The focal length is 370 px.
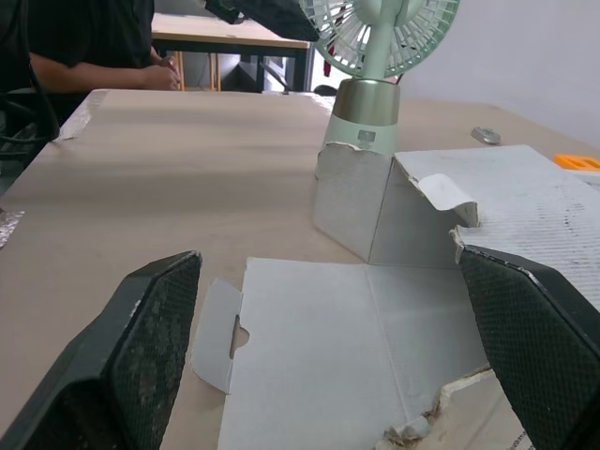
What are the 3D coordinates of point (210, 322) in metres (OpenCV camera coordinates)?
(-0.048, 0.053, 0.199)

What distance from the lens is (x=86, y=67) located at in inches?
33.42

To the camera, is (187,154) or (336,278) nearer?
(336,278)

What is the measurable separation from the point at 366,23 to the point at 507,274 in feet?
0.979

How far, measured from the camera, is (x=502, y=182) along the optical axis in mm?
188

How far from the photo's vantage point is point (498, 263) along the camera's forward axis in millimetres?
82

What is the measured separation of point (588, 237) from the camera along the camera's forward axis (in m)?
0.153

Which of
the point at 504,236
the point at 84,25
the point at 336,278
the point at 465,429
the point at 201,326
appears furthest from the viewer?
the point at 84,25

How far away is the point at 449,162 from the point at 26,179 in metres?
0.344

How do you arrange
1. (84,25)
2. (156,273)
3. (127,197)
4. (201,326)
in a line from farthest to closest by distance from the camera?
1. (84,25)
2. (127,197)
3. (201,326)
4. (156,273)

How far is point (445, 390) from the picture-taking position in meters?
0.082

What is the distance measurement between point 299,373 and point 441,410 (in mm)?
105

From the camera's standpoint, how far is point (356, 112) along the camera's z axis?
0.337 meters

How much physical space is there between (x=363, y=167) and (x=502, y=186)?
8.4cm

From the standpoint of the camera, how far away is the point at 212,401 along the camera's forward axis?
0.162 m

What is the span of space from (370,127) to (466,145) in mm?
250

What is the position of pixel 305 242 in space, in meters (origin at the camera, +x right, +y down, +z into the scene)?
(0.005, 0.012, 0.275)

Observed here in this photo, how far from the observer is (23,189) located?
305 mm

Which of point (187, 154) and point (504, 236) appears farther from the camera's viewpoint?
point (187, 154)

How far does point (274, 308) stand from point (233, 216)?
0.108 meters

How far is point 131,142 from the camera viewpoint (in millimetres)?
413

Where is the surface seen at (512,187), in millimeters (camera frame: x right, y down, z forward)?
(110, -19, 184)

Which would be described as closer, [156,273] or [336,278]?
[156,273]
